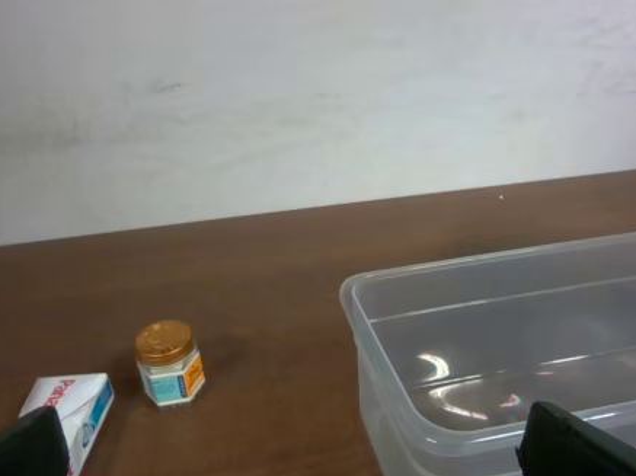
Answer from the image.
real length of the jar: 6 centimetres
